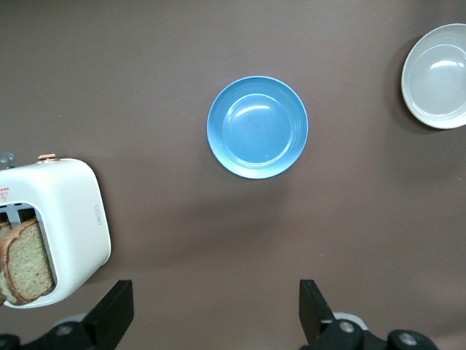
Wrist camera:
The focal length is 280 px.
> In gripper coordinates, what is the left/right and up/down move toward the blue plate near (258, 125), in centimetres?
right by 5.5 and up by 13.2
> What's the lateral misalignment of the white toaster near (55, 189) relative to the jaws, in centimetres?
left by 27.1
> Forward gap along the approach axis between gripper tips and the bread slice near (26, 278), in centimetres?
22.1
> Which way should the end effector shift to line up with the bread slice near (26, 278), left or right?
left
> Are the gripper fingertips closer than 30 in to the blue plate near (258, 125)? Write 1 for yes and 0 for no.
1
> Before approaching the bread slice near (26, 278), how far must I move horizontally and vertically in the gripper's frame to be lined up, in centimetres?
left by 28.4 and down by 9.9
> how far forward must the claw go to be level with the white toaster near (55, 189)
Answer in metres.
0.275
